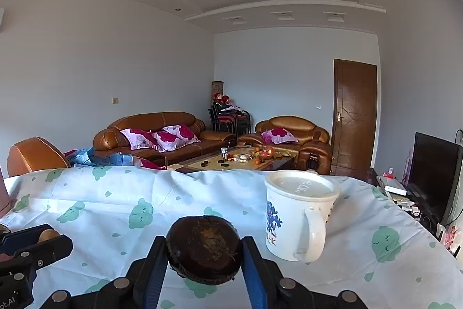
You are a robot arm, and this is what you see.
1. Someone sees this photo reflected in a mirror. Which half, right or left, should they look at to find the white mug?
left
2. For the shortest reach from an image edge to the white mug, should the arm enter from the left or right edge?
right
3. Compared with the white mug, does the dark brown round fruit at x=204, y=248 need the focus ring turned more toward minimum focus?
yes
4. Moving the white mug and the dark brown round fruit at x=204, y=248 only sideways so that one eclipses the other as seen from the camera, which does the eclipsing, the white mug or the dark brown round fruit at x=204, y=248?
the dark brown round fruit
